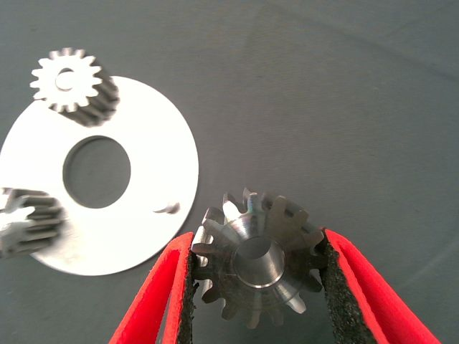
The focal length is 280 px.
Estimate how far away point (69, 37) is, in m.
0.204
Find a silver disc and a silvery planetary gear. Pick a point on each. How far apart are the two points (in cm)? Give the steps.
Silver disc: at (105, 240), depth: about 17.8 cm
Silvery planetary gear: at (257, 254), depth: about 8.8 cm
Difference across the image: about 9.1 cm
Depth difference = 17.8 - 8.8 = 9.0 cm
Distance = sqrt(difference across the image^2 + depth difference^2) = sqrt(9.1^2 + 9.0^2) = 12.8 cm
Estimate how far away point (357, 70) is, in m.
0.196
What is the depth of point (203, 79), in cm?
19.7
